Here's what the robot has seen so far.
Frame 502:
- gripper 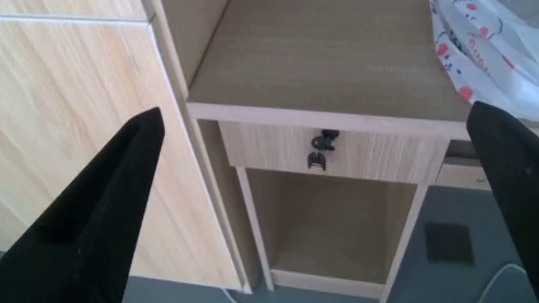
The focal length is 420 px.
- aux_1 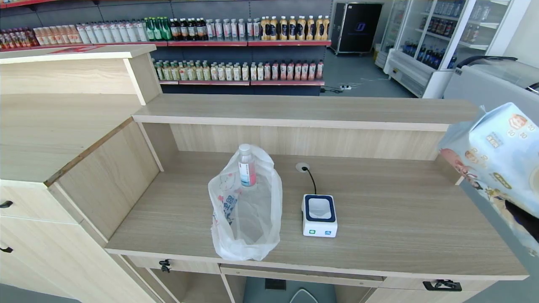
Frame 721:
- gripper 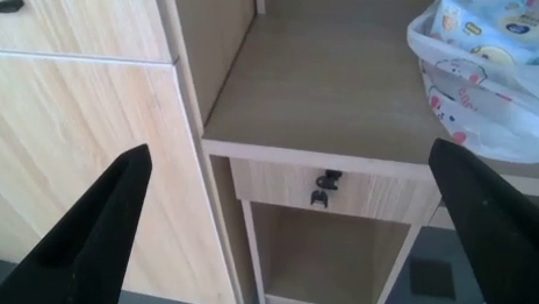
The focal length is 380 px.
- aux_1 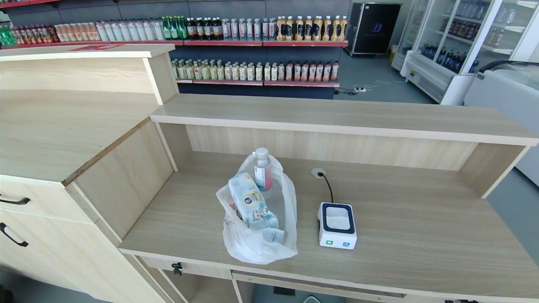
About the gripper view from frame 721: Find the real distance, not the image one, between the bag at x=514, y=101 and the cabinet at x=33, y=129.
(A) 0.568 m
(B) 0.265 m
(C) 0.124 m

A

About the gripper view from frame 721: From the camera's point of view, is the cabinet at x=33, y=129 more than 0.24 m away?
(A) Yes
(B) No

A

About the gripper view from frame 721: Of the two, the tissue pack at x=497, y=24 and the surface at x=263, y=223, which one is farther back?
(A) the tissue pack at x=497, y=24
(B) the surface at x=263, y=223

B

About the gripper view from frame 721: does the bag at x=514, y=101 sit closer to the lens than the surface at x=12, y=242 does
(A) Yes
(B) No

A

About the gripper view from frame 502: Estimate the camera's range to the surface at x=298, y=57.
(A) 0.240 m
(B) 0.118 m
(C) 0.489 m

C

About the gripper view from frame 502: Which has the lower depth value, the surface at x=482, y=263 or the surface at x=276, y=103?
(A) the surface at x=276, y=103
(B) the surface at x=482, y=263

A

